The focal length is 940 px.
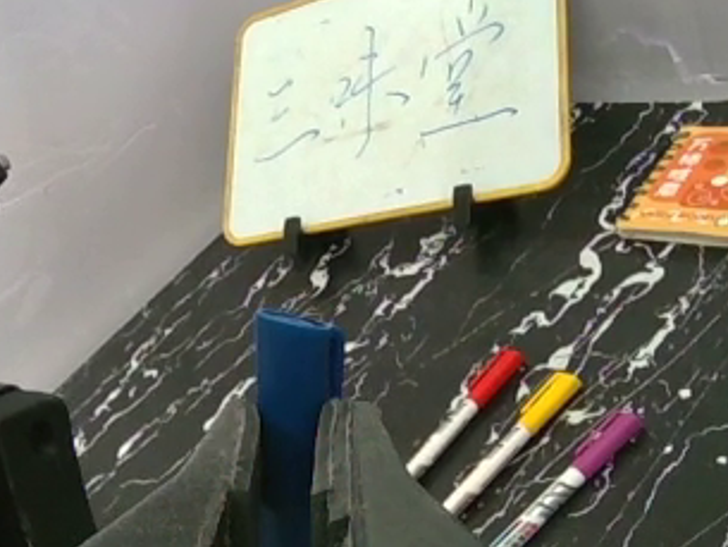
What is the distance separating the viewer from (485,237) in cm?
66.5

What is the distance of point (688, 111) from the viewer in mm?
674

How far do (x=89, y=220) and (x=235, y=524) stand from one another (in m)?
0.77

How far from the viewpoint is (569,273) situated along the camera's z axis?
0.59 metres

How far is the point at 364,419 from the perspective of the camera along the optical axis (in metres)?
0.13

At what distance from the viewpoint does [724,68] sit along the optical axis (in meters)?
0.67

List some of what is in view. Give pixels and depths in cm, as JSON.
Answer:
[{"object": "blue cap", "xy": [297, 388], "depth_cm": 14.3}]

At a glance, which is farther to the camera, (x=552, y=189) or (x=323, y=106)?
(x=323, y=106)

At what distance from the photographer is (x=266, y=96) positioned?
798 millimetres

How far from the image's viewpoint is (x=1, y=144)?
0.76 metres

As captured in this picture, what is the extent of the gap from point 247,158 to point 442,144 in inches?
7.38

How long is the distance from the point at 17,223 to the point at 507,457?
0.49 m

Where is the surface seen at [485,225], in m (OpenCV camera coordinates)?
(0.087, -0.034, 0.679)

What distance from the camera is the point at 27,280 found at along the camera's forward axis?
791 millimetres

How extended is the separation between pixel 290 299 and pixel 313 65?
0.655 ft

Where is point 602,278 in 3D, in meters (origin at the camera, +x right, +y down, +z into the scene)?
(0.145, 0.003, 0.573)

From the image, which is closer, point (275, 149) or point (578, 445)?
point (578, 445)

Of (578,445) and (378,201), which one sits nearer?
(578,445)
